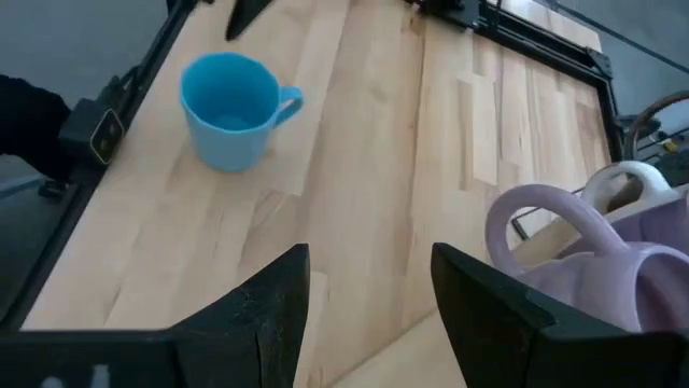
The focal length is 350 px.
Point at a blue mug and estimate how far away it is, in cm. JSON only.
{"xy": [238, 104], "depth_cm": 37.4}
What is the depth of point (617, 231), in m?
0.240
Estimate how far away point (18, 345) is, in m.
0.033
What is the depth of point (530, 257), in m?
0.288
